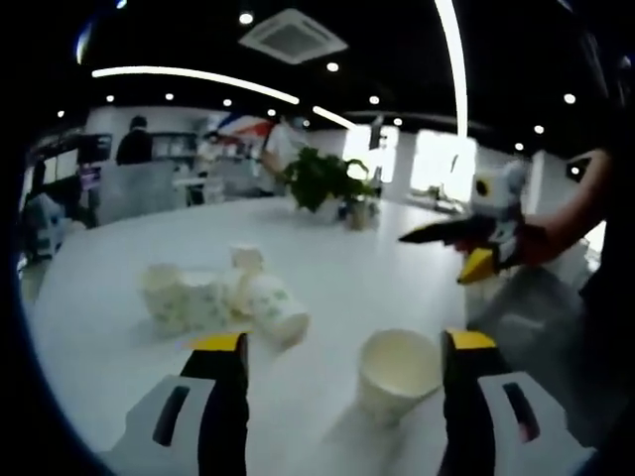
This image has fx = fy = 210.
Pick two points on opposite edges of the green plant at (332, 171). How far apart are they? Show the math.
Actual size ≈ 30.7 cm
Edges: (289, 185), (363, 163)
Size in pixels = √((363 − 289)² + (185 − 163)²) = 77 px
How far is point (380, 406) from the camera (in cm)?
12.8
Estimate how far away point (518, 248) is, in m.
0.201
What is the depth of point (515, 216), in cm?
20.9
